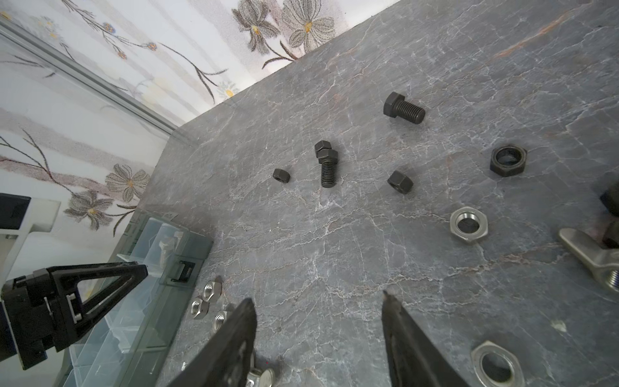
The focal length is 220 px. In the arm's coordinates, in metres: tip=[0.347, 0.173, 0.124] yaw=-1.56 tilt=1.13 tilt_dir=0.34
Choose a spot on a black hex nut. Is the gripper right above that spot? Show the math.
Black hex nut: pixel (280, 175)
Spot straight below the gripper: (396, 320)
Gap right in the picture ≈ -0.115 m
Gap up in the picture ≈ 0.161 m
Picture right, in the arm's axes = (cos(yaw), sin(yaw)) = (cos(-1.56), sin(-1.56)) = (0.011, -1.000)
Picture up, in the arm's axes = (-sin(yaw), cos(yaw)) = (1.000, 0.011)
Move = gap right * picture right + gap up * picture up = -0.115 * (0.011, -1.000) + 0.161 * (1.000, 0.011) = (0.160, 0.117) m
New position = tip + move = (0.347, 0.173) + (0.160, 0.117) = (0.507, 0.290) m
Distance to move = sqrt(0.160^2 + 0.117^2) = 0.198 m
Lined up (within 0.02 m)? 0.198 >= 0.02, so no
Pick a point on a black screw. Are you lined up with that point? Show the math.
Black screw: pixel (396, 108)
Spot straight below the gripper: (396, 320)
Gap right in the picture ≈ 0.044 m
Gap up in the picture ≈ 0.183 m
Picture right, in the arm's axes = (cos(yaw), sin(yaw)) = (cos(-1.56), sin(-1.56)) = (0.011, -1.000)
Picture up, in the arm's axes = (-sin(yaw), cos(yaw)) = (1.000, 0.011)
Move = gap right * picture right + gap up * picture up = 0.044 * (0.011, -1.000) + 0.183 * (1.000, 0.011) = (0.183, -0.042) m
New position = tip + move = (0.347, 0.173) + (0.183, -0.042) = (0.530, 0.131) m
Distance to move = sqrt(0.183^2 + (-0.042)^2) = 0.188 m
Lined up (within 0.02 m)? 0.188 >= 0.02, so no
